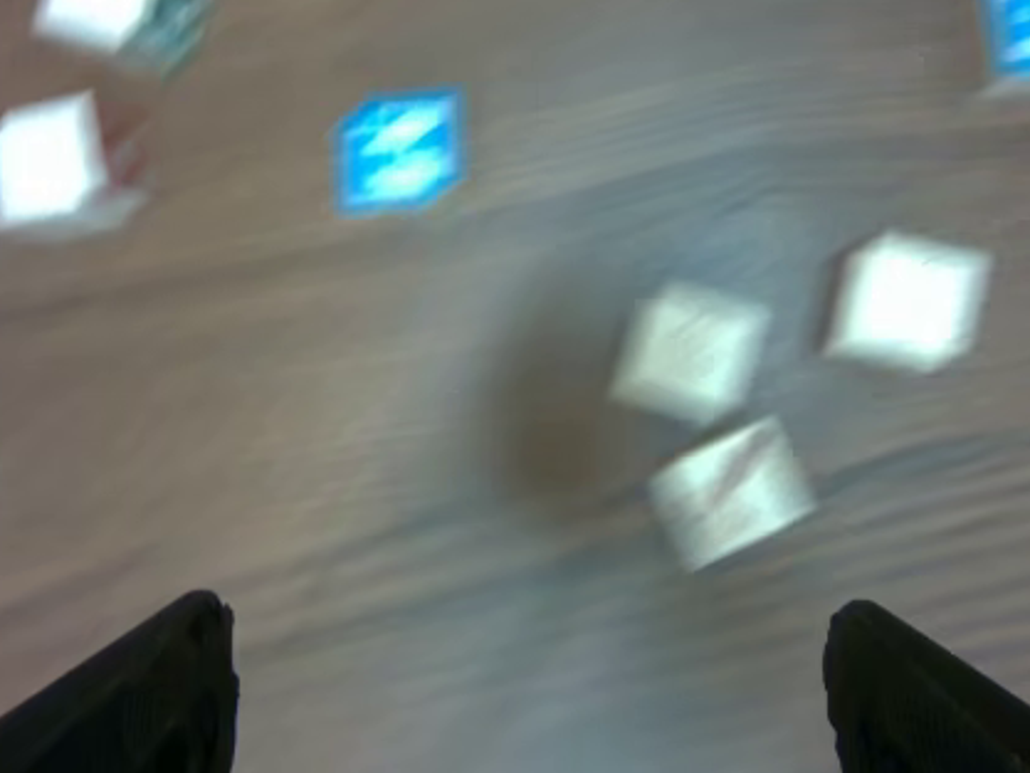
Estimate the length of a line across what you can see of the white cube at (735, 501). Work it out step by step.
True size ≈ 3.0 cm
Edges: (707, 444), (755, 541)
Apparent size = √((755 - 707)² + (541 - 444)²) = 108 px
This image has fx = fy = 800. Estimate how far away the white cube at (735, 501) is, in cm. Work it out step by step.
Depth = focal length · true size / apparent size = 800 · 3.0 / 108 = 22.2 cm
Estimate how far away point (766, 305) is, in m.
0.254
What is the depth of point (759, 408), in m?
0.253
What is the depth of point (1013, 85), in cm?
24.9
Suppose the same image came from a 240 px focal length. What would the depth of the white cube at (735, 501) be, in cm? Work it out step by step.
Depth = focal length · true size / apparent size = 240 · 3.0 / 108 = 6.7 cm
